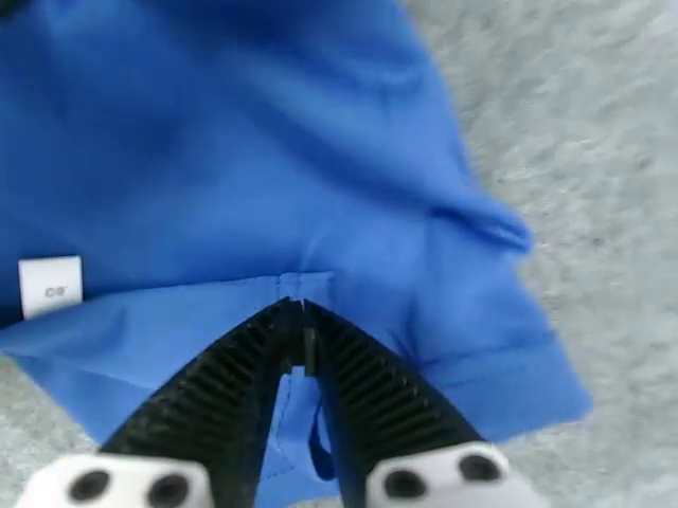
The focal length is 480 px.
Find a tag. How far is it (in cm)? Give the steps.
Location: (50, 285)
Opposite edges: (21, 290), (82, 285)
Size in pixels = sqrt((82 - 21)**2 + (290 - 285)**2) = 61 px
Actual size ~ 1.9 cm
Distance = focal length * actual size / size in pixels = 480 * 1.9 / 61 = 15.0 cm
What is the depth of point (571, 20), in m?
0.13
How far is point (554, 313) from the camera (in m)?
0.16
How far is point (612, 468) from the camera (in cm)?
19.4
